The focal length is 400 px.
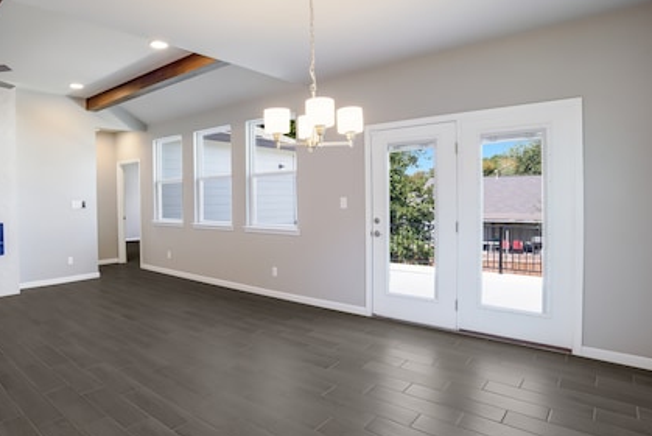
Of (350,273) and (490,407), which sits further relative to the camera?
(350,273)

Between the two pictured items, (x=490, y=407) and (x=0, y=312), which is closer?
(x=490, y=407)

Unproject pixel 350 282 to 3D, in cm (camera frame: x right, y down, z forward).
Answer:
(24, 73, 468)

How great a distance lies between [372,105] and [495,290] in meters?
2.17

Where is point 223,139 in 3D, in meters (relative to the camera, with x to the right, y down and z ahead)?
(-1.79, -1.35, 6.58)

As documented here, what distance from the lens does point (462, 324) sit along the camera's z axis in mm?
4072

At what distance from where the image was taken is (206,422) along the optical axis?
2.32m

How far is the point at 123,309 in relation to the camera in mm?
4520

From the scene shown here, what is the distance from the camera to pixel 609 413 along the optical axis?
2732mm

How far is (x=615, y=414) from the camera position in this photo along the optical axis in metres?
2.72

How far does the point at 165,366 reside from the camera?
304 cm

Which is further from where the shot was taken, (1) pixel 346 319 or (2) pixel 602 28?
(1) pixel 346 319

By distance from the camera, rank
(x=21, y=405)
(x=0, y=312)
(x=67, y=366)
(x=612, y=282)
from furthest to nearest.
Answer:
(x=0, y=312), (x=612, y=282), (x=67, y=366), (x=21, y=405)

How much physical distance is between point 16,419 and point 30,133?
4868mm

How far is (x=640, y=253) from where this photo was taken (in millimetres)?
3361

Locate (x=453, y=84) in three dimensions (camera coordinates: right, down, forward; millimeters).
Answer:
(1152, -1258, 3947)

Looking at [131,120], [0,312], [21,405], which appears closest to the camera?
[21,405]

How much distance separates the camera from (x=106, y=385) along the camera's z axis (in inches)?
106

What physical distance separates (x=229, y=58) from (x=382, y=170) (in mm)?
1947

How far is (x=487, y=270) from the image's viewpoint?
3951 mm

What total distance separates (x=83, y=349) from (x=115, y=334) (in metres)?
0.43

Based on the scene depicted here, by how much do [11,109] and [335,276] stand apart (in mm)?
4975

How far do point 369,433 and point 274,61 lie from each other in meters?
3.26
